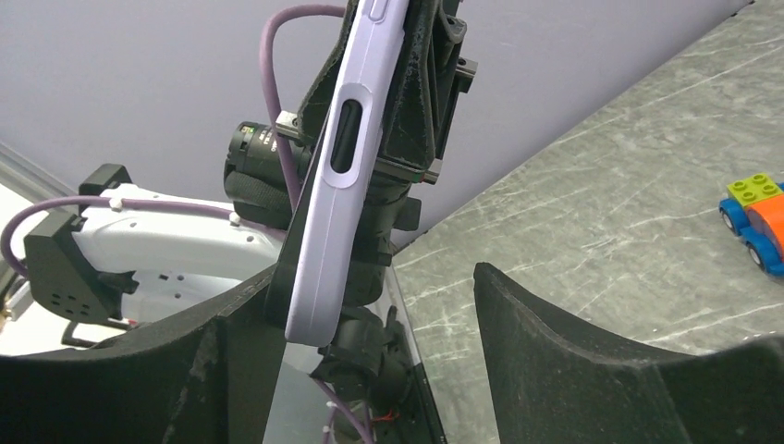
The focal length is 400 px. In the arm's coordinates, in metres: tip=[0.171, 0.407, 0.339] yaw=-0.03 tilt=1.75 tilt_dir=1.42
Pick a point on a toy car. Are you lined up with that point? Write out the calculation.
Toy car: at (759, 217)
Going straight down, the gripper lands: below the image
Error right in the image: about 0.207 m
Error up in the image: about 0.176 m
Image right, in the arm's axes = (cos(yaw), sin(yaw)) = (cos(-0.03), sin(-0.03)) = (1.000, -0.030)
Image up, in the arm's axes = (-sin(yaw), cos(yaw)) = (0.030, 1.000)
Move = error right * image right + error up * image up = 0.207 * (1.000, -0.030) + 0.176 * (0.030, 1.000) = (0.212, 0.170) m
Target = tip + move = (0.171, 0.407) + (0.212, 0.170) = (0.383, 0.577) m
Distance to move = sqrt(0.212^2 + 0.170^2) = 0.272 m
Lined up (within 0.02 m)? 0.272 >= 0.02, so no
